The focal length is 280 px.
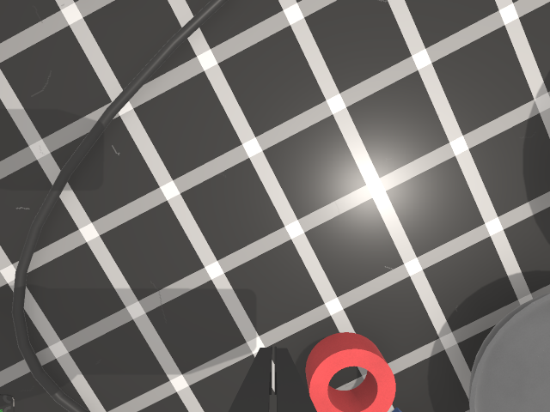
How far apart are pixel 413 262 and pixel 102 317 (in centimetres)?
21.3

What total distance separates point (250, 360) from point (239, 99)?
17.5 cm

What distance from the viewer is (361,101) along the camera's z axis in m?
0.178

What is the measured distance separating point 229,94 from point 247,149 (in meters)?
0.036

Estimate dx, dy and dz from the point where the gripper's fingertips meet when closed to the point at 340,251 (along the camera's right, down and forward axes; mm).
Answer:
(45, -33, 69)

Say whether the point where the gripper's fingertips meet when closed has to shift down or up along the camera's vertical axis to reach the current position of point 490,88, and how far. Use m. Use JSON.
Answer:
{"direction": "up", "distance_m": 0.139}

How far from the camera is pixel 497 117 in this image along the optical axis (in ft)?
0.594

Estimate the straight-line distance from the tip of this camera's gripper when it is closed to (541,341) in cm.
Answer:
20.1

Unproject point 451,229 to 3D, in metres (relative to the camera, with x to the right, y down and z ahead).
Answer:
(0.118, 0.016, 0.188)

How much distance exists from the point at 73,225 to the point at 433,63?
252mm

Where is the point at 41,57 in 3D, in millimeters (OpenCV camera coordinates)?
(-143, -91, 172)

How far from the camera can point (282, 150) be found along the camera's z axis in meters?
0.180

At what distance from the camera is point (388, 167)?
7.20 inches

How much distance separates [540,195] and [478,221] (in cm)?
4.4

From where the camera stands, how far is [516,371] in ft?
0.640

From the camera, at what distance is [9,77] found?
17.3 cm

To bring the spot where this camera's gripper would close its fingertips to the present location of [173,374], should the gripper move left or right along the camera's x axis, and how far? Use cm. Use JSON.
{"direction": "left", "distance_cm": 7.0}

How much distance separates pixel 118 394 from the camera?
0.195m

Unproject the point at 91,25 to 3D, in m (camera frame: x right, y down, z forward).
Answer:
(-0.111, -0.110, 0.171)

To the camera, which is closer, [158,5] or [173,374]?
[158,5]

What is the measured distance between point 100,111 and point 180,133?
50mm

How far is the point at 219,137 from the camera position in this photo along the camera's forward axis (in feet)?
0.587

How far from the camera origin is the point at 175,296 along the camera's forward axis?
0.189 metres
